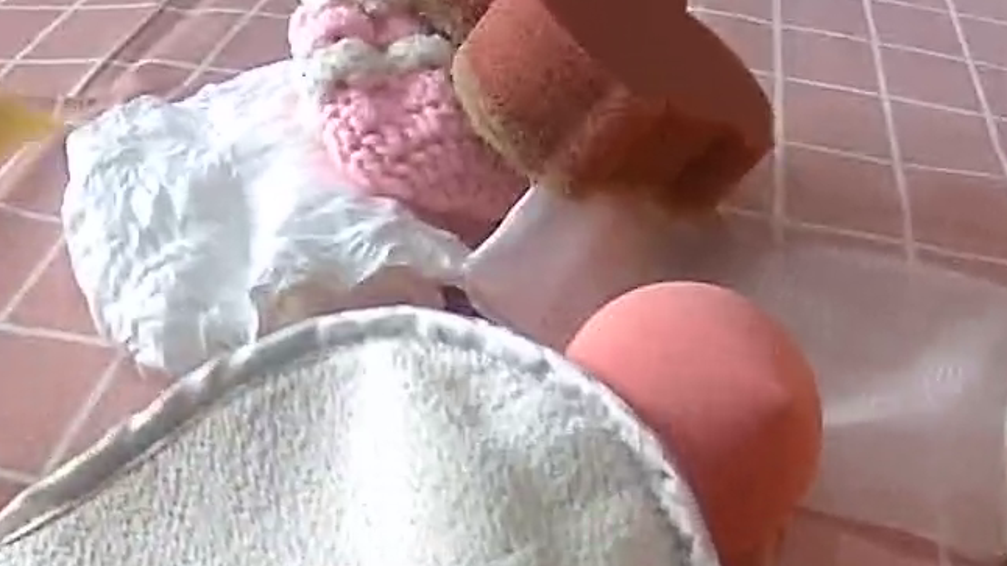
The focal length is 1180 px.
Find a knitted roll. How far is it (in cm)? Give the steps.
Position in the image: (388, 113)
Edges: (313, 132), (450, 61)
Apparent size = sqrt((450 - 313)^2 + (132 - 61)^2) = 154 px
Real size ≈ 3.8 cm
Depth = focal length * real size / apparent size = 1180 * 3.8 / 154 = 29.1 cm
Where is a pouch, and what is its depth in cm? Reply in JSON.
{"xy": [934, 401], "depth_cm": 24.2}
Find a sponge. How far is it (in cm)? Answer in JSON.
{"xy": [568, 27], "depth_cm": 24.1}
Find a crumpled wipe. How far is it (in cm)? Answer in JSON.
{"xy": [209, 229], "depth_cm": 27.2}
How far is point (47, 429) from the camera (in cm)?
25.3
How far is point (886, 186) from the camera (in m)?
0.332
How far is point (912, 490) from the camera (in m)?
0.236
